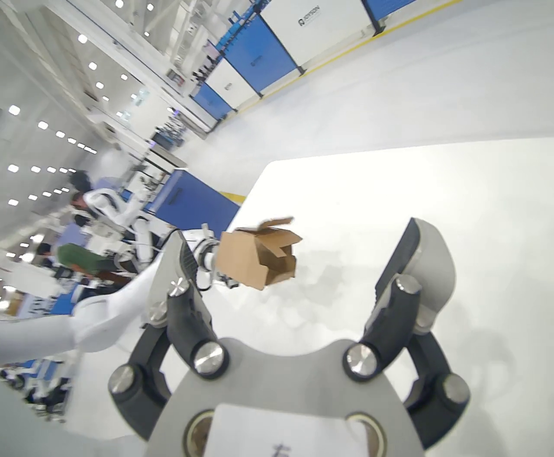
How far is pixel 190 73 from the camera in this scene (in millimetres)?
5338

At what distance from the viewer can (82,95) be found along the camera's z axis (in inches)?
192.11

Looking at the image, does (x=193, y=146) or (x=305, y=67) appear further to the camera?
(x=193, y=146)

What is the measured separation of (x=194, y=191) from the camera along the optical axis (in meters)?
1.644

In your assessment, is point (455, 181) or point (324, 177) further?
point (324, 177)

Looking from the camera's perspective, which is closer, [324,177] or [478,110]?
[324,177]

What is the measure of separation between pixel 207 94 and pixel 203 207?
15.506ft

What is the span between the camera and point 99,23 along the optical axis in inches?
144.38

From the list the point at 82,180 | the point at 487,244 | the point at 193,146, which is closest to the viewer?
the point at 487,244

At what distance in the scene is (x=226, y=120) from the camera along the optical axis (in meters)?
5.744

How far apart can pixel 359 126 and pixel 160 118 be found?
6080 mm

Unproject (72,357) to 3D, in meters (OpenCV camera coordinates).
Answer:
(-3.368, 2.207, 2.909)

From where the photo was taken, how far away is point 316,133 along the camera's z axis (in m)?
2.249

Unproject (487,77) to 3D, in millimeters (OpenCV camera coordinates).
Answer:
(1272, -880, 1224)

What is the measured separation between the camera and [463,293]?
31.1 cm

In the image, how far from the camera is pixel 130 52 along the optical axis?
4363mm

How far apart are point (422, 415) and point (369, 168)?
1.900 ft

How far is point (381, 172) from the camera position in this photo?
0.537 meters

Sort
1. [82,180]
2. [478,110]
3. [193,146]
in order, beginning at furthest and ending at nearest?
1. [193,146]
2. [82,180]
3. [478,110]

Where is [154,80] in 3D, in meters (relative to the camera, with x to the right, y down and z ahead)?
(-3.054, -3.236, 4.651)

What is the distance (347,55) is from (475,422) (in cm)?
370.9

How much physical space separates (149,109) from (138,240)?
489.7 cm

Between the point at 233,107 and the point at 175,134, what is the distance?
1980 mm
